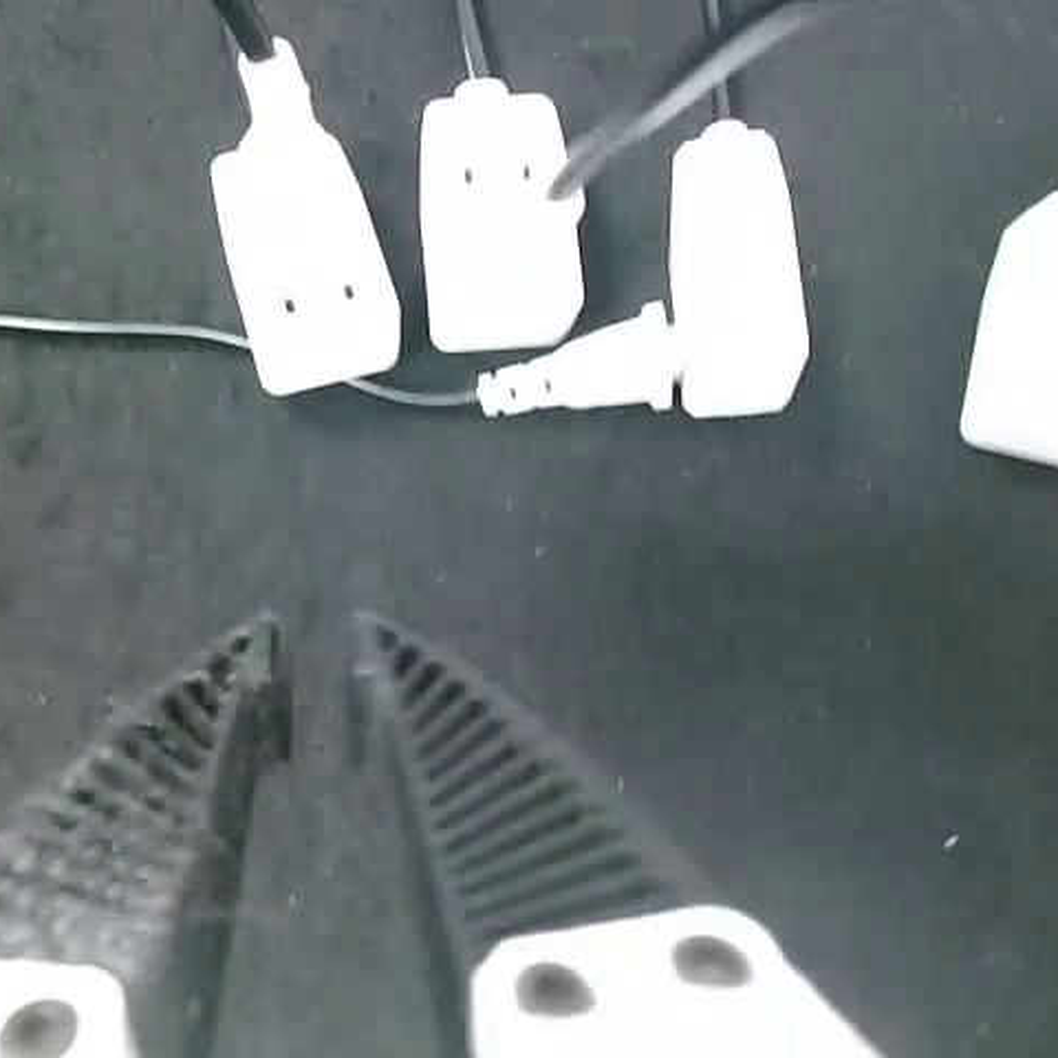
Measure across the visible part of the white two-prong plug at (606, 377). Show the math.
Real size ≈ 3.3 cm
Edge pixels: (524, 413), (678, 347)
Apparent size = √((678 − 524)² + (413 − 347)²) = 168 px
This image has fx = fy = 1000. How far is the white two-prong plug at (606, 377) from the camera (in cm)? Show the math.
Distance from the camera = focal length × real size / apparent size = 1000 × 3.3 / 168 = 19.6 cm
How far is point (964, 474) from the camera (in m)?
0.20
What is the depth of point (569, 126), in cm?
21.6
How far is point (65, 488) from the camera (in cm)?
21.1
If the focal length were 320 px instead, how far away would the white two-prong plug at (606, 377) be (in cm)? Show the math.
Distance from the camera = focal length × real size / apparent size = 320 × 3.3 / 168 = 6.3 cm
